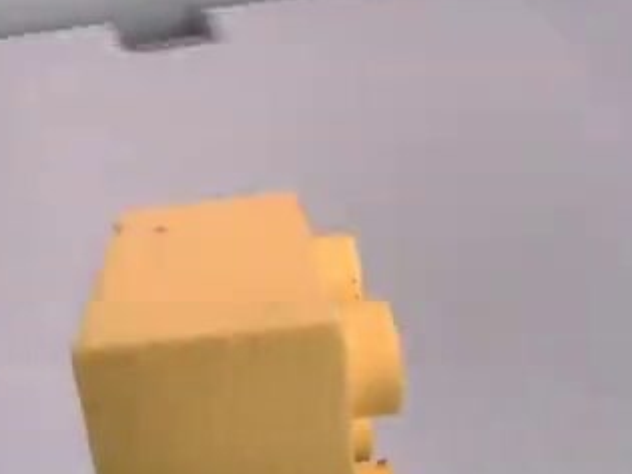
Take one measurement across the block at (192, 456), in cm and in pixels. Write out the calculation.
Actual span ≈ 1.8 cm
Endpoints: (93, 456), (356, 456)
Apparent span = 356 - 93 = 263 px
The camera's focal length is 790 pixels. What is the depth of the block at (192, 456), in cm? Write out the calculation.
Depth = focal length × actual span / apparent span = 790 × 1.8 / 263 = 5.4 cm
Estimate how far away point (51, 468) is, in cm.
33.0
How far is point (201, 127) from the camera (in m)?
0.47
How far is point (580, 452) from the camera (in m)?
0.39
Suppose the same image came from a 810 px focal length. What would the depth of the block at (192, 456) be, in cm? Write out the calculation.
Depth = focal length × actual span / apparent span = 810 × 1.8 / 263 = 5.5 cm
